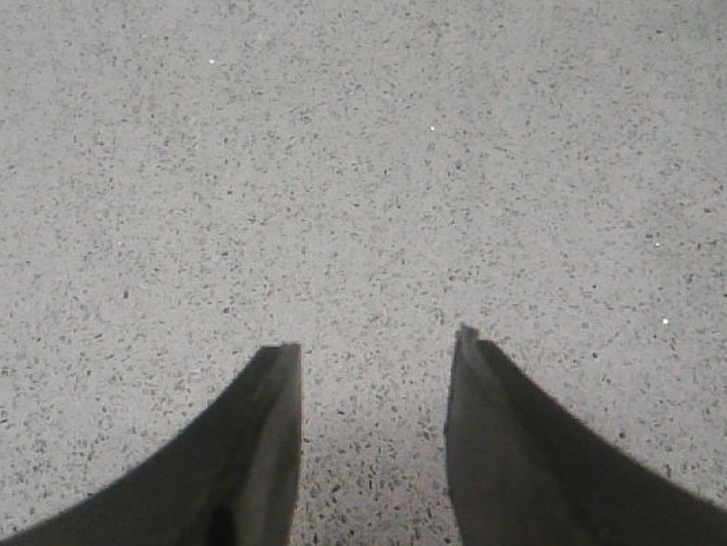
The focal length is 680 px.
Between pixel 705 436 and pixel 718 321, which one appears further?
pixel 718 321

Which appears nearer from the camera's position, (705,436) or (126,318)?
(705,436)

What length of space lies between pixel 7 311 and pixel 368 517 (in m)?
0.190

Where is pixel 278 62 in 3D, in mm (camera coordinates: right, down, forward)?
(-49, -120, 382)

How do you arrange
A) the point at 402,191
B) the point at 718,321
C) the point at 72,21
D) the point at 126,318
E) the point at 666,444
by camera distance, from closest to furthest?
the point at 666,444, the point at 718,321, the point at 126,318, the point at 402,191, the point at 72,21

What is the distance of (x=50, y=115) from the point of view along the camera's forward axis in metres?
0.376

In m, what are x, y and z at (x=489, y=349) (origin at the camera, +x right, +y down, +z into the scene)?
(0.021, 0.012, 0.113)

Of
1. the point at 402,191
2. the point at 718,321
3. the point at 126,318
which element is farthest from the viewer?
the point at 402,191

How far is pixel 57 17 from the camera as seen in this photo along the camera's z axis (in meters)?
0.414

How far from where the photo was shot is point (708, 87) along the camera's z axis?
0.350 meters

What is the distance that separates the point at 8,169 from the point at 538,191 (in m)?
0.274

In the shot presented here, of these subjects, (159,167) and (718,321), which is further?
(159,167)

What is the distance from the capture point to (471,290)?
30.6cm

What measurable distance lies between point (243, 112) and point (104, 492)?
0.314m

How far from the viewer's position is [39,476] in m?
0.282

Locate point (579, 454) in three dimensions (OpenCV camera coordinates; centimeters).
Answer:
(2.5, 2.1, 8.1)

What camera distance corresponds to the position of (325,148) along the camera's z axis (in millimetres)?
350

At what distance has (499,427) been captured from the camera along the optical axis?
0.092 metres

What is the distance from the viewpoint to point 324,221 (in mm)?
329

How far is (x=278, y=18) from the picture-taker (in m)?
0.399

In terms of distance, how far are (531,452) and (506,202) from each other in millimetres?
256

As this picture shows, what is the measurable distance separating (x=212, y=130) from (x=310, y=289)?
0.370 ft

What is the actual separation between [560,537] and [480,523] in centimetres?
3.0
